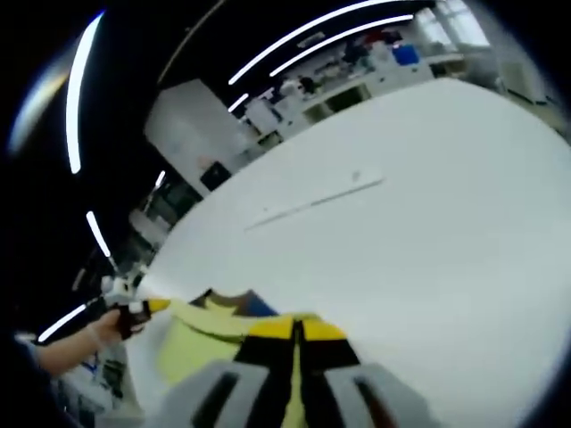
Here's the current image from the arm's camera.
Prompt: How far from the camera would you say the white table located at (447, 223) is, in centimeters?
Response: Its depth is about 13.8 cm.

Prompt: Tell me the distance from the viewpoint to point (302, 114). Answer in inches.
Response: Roughly 72.4 in from the viewpoint.

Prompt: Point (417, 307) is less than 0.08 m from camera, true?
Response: no

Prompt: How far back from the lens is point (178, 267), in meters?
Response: The depth is 0.587 m.

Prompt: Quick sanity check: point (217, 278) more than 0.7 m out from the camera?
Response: no

